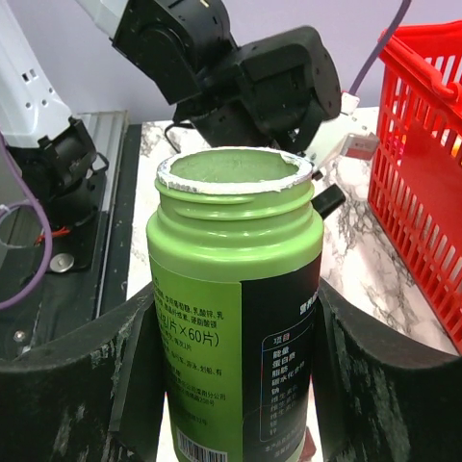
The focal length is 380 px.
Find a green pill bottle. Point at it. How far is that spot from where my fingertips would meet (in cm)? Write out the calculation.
Where the fingertips would meet: pixel (240, 283), depth: about 14.9 cm
Green pill bottle: pixel (235, 230), depth: about 8.5 cm
Forward = object depth - fingertip depth = 8.5 - 14.9 = -6.4 cm
Right of the fingertips: about 0.2 cm
Down from the fingertips: about -2.0 cm
Total distance = sqrt(forward^2 + right^2 + down^2) = sqrt((-6.4)^2 + 0.2^2 + (-2.0)^2) = 6.7 cm
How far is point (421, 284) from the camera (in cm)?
45.7
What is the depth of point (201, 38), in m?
0.279
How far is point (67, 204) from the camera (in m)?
0.491
